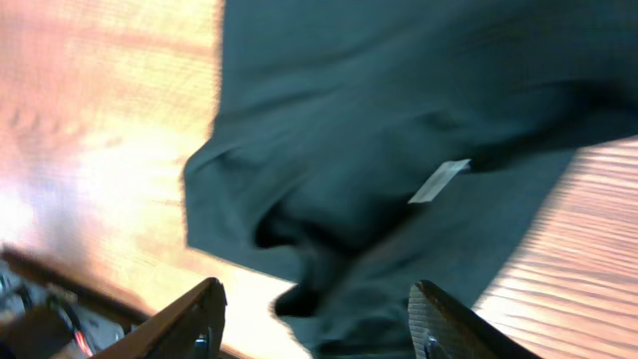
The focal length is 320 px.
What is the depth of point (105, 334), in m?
0.36
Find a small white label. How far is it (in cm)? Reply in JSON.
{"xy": [451, 168], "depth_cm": 19.9}
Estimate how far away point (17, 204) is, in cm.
39.6
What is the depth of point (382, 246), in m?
0.22
